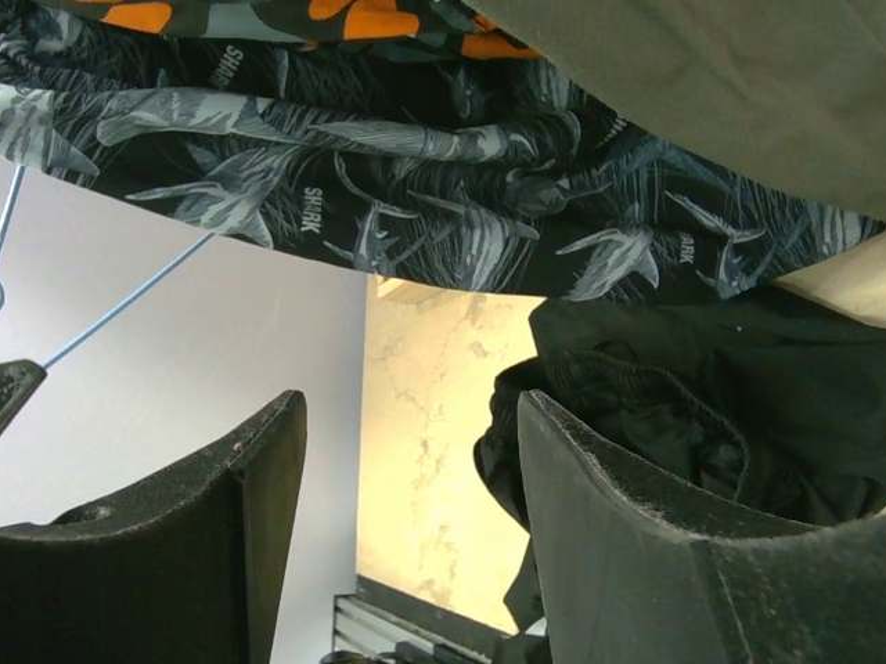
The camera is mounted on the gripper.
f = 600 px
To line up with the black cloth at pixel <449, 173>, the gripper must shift right.
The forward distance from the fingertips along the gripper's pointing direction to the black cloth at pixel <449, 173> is 164 mm.
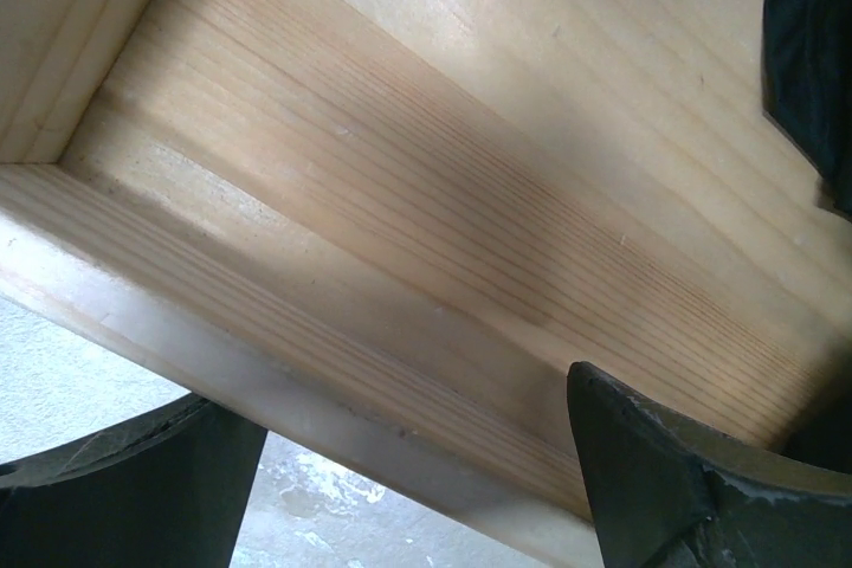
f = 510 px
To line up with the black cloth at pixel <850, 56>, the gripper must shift right.
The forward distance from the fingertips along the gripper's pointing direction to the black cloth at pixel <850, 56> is 79 mm.
